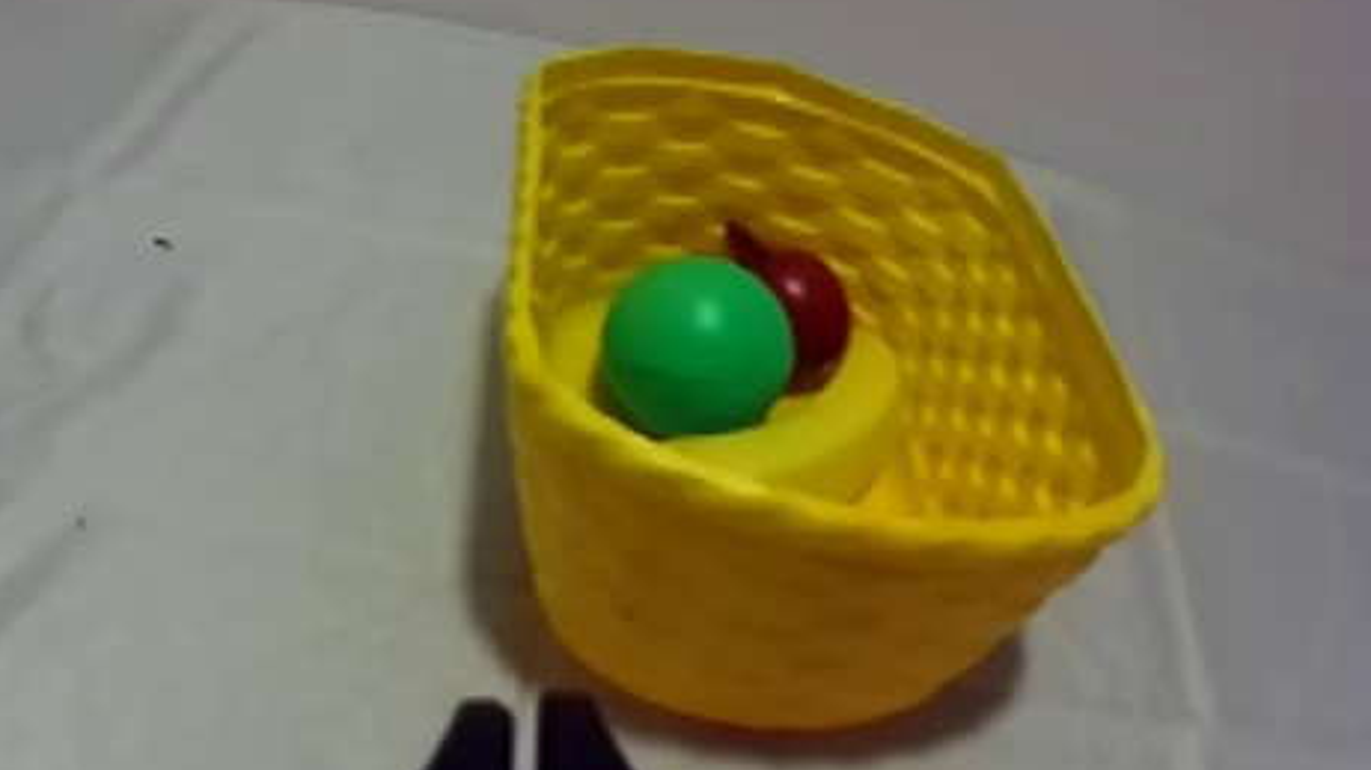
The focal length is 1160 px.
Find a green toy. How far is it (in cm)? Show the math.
Position in the image: (694, 331)
Opposite edges: (602, 346), (792, 346)
Size in the image = 792 - 602 = 190 px
Actual size ≈ 6.3 cm
Distance = focal length × actual size / size in the image = 1160 × 6.3 / 190 = 38.5 cm
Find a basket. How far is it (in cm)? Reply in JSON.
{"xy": [777, 607], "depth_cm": 26.5}
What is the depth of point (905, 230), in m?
0.41
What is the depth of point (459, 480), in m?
0.38
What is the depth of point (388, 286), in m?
0.44
